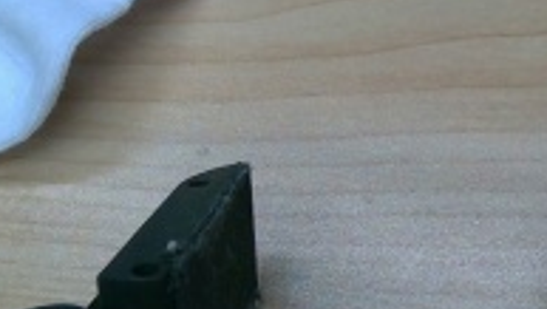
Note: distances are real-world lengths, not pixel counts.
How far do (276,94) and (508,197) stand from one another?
5.0 centimetres

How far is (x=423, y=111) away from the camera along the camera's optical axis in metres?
0.12

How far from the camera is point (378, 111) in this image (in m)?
0.12

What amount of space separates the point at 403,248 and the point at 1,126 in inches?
3.05

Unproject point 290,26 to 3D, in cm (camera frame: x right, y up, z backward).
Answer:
(0.4, 2.8, -13.7)

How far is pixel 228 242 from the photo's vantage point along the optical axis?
76 millimetres

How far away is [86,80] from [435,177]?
0.07 metres

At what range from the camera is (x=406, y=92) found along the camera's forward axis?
123mm

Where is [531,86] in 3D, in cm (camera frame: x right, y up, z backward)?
(5.2, 1.4, -11.9)

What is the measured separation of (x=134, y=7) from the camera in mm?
146

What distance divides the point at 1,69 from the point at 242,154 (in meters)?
0.05

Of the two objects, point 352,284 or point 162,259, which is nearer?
point 162,259

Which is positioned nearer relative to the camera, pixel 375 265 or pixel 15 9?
pixel 375 265

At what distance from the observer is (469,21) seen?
13.1 cm

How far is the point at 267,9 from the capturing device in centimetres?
14.0

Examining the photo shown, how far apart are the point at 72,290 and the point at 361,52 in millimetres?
72

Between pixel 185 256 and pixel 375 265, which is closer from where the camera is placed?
pixel 185 256

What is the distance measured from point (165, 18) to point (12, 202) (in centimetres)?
5.0

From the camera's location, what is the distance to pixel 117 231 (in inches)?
4.56

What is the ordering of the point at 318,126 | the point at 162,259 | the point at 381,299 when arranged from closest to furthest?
the point at 162,259 < the point at 381,299 < the point at 318,126

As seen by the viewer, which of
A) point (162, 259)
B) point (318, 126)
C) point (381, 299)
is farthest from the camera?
point (318, 126)

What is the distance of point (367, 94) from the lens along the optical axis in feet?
0.41

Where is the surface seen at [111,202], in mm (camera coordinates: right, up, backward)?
(-29, -9, -119)
